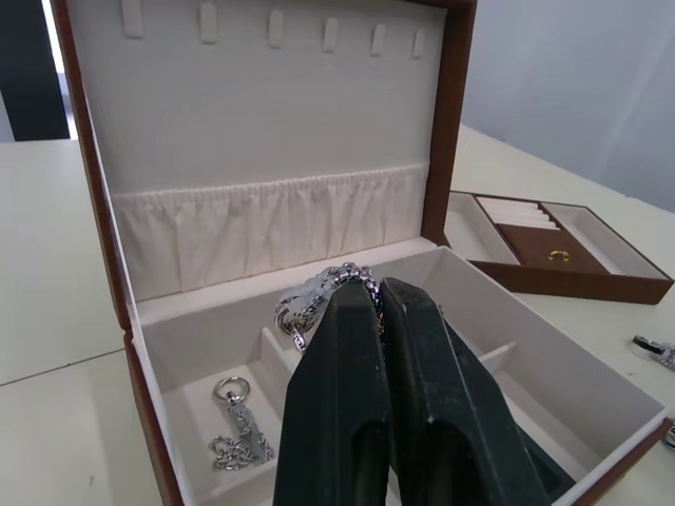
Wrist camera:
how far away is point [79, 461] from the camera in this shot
20.3 cm
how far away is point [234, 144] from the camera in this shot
23.6 cm
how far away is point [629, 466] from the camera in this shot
18.8 cm
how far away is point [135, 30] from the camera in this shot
19.0 cm
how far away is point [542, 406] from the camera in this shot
25.5 cm
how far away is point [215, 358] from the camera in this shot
24.3 cm
